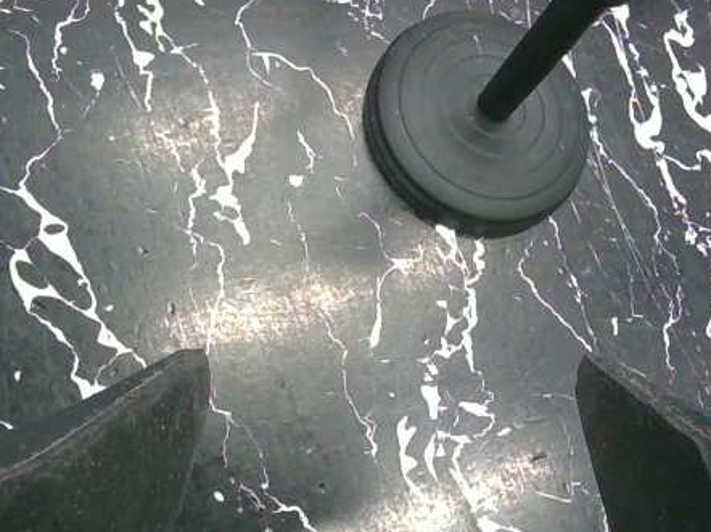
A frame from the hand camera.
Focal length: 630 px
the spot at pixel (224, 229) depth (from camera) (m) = 0.266
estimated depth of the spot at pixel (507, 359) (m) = 0.277
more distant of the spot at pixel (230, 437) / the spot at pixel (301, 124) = spot at pixel (301, 124)
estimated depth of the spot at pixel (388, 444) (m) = 0.257
